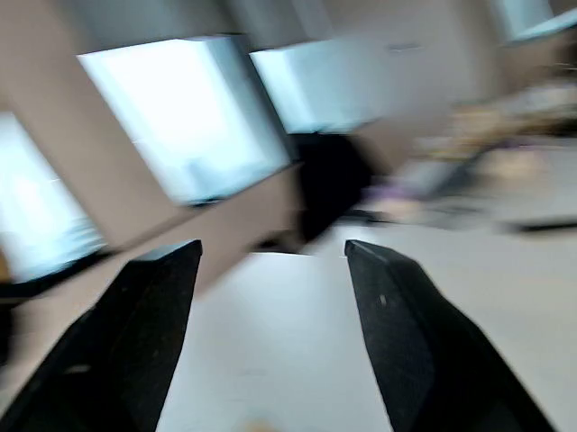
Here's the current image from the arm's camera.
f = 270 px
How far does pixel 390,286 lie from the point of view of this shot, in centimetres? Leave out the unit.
6.9

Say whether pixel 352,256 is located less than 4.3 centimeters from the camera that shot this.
No

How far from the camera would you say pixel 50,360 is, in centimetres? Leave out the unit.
5.2

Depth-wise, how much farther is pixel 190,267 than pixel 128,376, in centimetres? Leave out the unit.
3.2

